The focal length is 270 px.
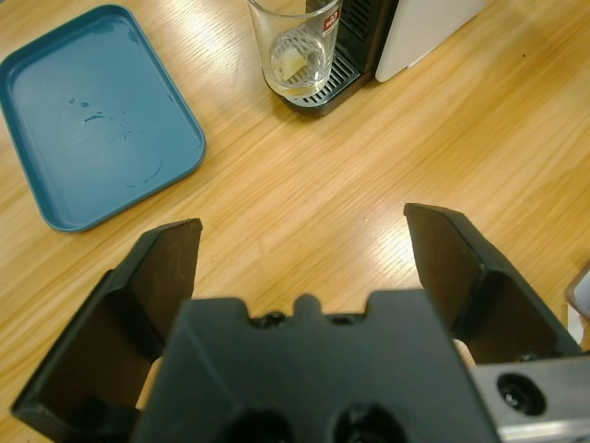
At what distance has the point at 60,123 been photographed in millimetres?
283

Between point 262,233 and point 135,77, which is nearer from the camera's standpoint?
point 262,233

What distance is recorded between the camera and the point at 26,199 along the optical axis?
0.876 feet

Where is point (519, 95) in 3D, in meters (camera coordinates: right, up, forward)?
(0.240, 0.158, 0.296)

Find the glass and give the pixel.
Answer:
[296,48]

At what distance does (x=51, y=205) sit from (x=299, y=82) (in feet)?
0.873

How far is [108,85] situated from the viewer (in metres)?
0.292

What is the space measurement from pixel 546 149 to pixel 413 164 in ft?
0.476

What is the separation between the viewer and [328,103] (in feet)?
0.881

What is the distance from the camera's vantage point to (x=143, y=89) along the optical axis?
11.45 inches

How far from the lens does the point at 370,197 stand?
0.272 meters

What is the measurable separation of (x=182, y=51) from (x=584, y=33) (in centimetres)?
49.0

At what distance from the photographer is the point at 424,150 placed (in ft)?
0.926

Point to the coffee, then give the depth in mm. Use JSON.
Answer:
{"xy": [293, 80], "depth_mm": 241}

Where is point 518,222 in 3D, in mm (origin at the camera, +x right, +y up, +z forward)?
(214, 16, 268)

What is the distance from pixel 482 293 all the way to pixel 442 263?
0.019 m

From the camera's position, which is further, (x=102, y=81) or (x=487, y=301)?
(x=102, y=81)

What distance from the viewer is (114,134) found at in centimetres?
28.1

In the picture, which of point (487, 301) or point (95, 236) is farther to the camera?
point (95, 236)
